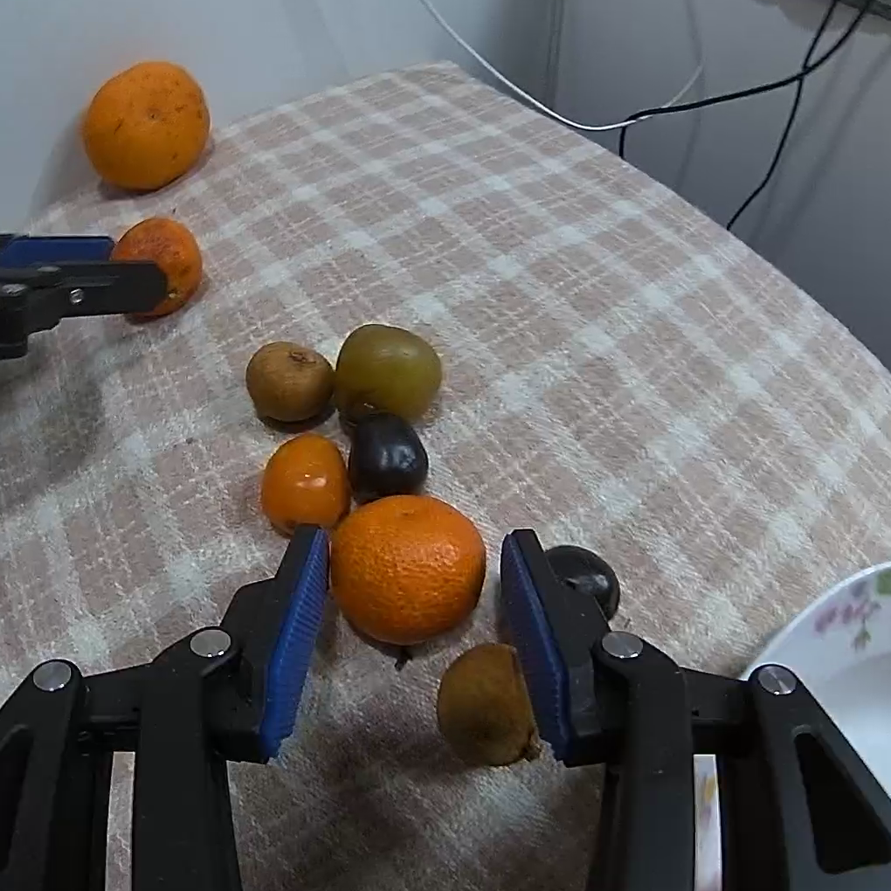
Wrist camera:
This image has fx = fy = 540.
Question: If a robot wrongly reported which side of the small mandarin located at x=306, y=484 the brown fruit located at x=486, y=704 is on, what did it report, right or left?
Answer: Left.

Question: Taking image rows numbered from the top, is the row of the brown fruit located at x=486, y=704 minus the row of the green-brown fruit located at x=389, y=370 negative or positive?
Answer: Positive.

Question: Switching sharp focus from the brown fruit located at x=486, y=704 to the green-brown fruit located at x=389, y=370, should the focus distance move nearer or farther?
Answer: Farther.

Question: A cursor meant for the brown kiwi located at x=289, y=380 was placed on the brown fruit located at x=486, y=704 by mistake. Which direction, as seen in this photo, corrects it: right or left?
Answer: Left.

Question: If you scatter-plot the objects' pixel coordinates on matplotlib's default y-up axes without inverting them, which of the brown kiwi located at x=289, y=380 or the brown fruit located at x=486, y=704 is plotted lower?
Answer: The brown kiwi.

